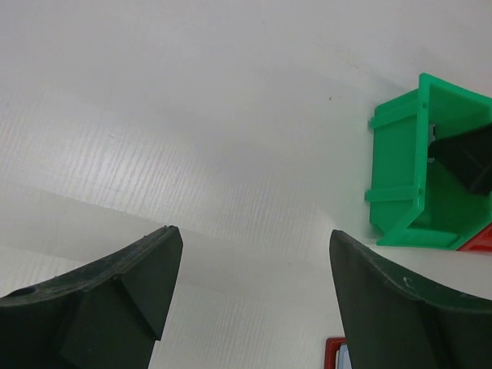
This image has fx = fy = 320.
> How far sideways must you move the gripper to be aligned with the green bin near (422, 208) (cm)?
15.6 centimetres to the right.
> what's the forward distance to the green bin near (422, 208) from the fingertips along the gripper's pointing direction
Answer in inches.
4.2 inches.
